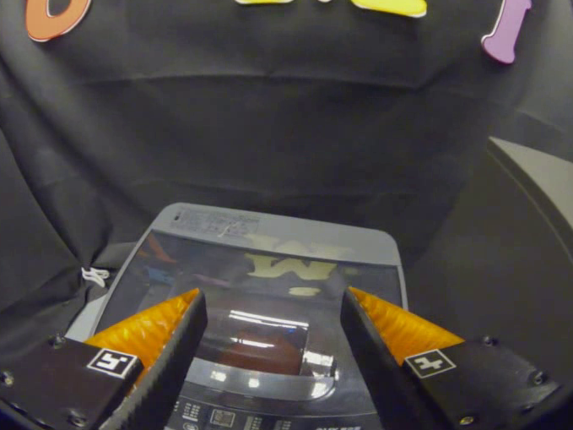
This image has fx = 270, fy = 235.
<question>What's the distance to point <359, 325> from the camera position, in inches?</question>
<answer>About 4.9 in.</answer>
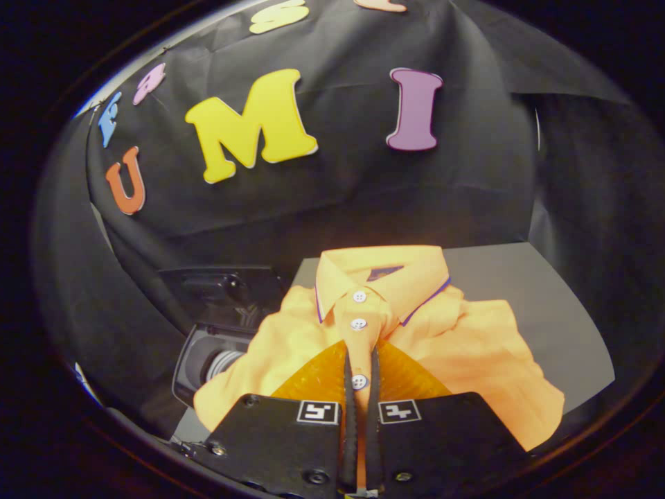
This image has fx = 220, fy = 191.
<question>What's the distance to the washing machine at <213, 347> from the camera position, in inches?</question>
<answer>About 19.0 in.</answer>
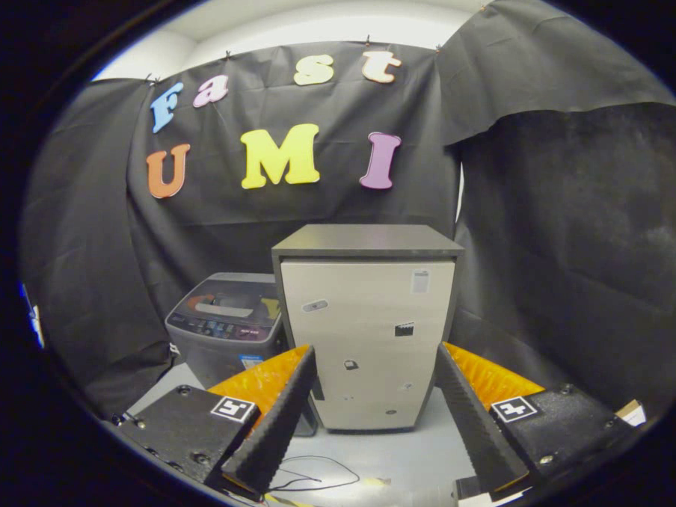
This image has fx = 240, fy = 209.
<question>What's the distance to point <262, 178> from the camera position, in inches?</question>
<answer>About 31.8 in.</answer>
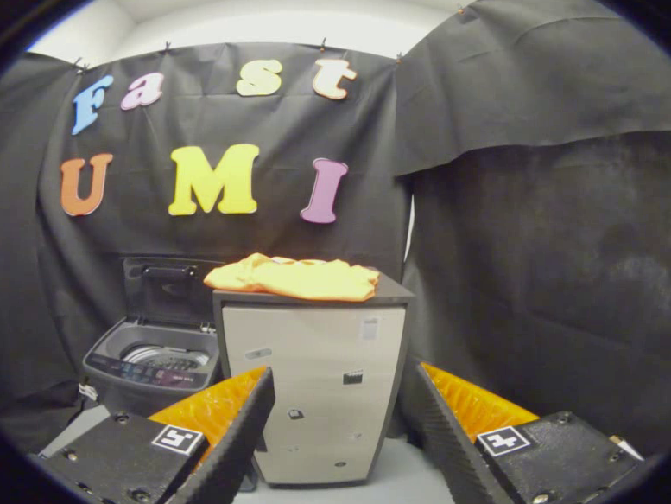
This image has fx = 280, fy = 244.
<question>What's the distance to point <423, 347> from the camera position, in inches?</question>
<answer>About 39.4 in.</answer>
